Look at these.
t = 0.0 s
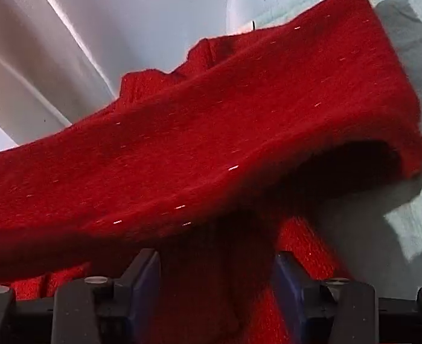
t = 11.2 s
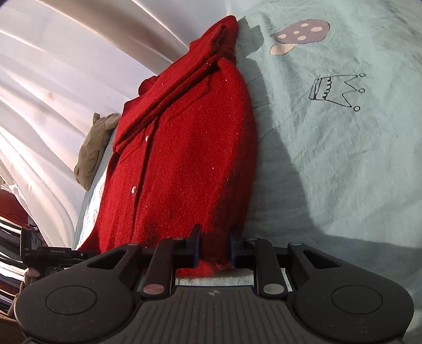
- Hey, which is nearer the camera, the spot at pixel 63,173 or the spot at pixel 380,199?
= spot at pixel 380,199
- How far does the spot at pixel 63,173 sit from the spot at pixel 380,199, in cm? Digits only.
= 107.0
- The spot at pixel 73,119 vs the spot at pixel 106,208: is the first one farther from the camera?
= yes
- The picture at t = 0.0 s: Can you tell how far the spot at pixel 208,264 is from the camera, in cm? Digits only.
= 23.1
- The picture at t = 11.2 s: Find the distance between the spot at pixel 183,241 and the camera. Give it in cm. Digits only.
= 9.5
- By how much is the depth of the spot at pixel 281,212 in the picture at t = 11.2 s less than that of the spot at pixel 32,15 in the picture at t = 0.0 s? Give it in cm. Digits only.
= 29.4
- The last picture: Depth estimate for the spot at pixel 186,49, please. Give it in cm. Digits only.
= 56.1
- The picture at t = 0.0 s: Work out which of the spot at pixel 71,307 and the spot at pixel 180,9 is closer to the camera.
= spot at pixel 71,307
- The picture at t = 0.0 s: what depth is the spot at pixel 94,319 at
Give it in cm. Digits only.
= 7.8
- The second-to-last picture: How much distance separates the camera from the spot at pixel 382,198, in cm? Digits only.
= 22.1
